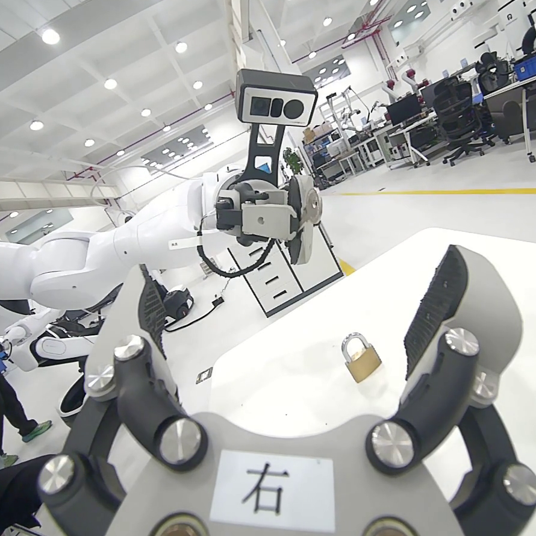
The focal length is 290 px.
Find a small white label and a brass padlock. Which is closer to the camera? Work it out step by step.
Small white label: at (259, 489), depth ≈ 5.0 cm
Brass padlock: at (363, 361), depth ≈ 38.0 cm
Depths: 5.0 < 38.0
Answer: small white label
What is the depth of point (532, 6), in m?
2.754
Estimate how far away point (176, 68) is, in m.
5.043
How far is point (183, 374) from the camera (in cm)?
223.7
